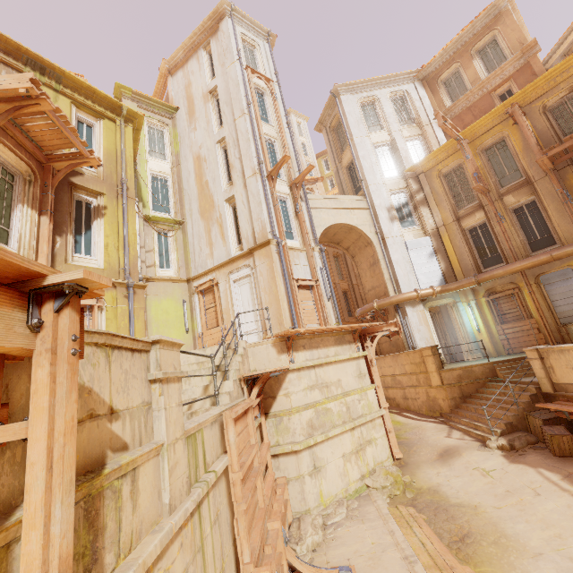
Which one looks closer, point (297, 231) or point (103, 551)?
point (103, 551)

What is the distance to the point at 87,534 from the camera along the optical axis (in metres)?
1.81

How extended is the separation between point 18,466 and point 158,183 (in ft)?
61.1

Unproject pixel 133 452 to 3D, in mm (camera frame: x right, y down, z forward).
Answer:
(-1302, 1416, 2443)

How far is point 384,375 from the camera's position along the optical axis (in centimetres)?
1709

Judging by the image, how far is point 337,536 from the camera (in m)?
6.91

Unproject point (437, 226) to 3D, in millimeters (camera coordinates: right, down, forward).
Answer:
(9429, -3721, 17906)

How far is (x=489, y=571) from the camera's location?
222 inches

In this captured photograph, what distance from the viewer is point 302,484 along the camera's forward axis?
7.95 m

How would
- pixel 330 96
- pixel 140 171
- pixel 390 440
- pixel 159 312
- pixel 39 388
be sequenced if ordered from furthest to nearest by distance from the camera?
1. pixel 330 96
2. pixel 140 171
3. pixel 159 312
4. pixel 390 440
5. pixel 39 388

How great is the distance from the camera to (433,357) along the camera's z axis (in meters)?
13.9

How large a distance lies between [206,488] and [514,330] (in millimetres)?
16824

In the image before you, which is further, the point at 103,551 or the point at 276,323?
the point at 276,323

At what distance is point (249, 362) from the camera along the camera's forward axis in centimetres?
909

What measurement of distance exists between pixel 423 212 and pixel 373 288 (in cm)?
568

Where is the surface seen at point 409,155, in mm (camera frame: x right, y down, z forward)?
(8298, -8842, 19312)

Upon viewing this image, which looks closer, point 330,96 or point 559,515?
point 559,515

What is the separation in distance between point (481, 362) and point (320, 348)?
9.23 metres

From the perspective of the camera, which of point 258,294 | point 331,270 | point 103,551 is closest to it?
point 103,551

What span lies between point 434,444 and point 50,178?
16590 millimetres

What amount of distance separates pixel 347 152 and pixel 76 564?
23169 mm

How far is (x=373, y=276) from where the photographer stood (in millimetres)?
18266

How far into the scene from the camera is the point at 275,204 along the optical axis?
46.6 feet
